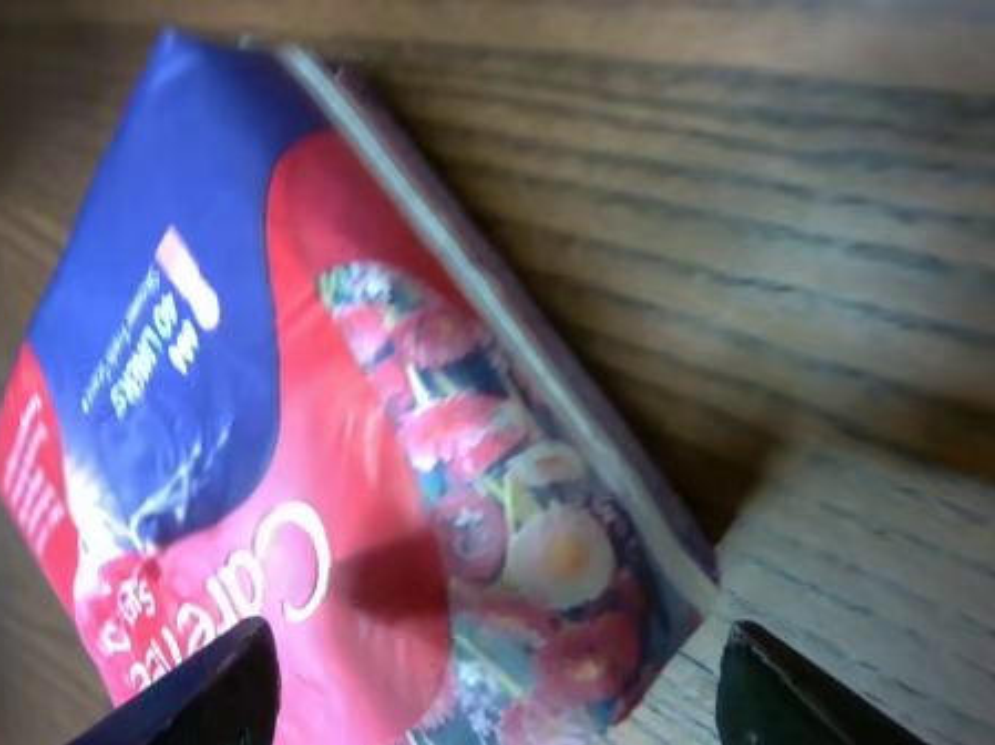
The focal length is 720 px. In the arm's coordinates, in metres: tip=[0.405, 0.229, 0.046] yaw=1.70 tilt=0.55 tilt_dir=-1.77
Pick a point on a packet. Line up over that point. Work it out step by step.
Packet: pixel (311, 444)
Going straight down, the gripper lands at: (493, 660)
Error right in the picture ≈ -0.029 m
Error up in the picture ≈ 0.025 m
Picture right, in the arm's axes = (cos(yaw), sin(yaw)) = (cos(1.70), sin(1.70)) = (-0.129, 0.992)
Picture up, in the arm's axes = (-sin(yaw), cos(yaw)) = (-0.992, -0.129)
Move = error right × picture right + error up × picture up = -0.029 × (-0.129, 0.992) + 0.025 × (-0.992, -0.129) = (-0.021, -0.032) m
Target = tip + move = (0.405, 0.229) + (-0.021, -0.032) = (0.384, 0.197) m
Length of the move = √((-0.021)² + (-0.032)²) = 0.038 m
Lined up already (within 0.02 m)? 0.038 ≥ 0.02, so no
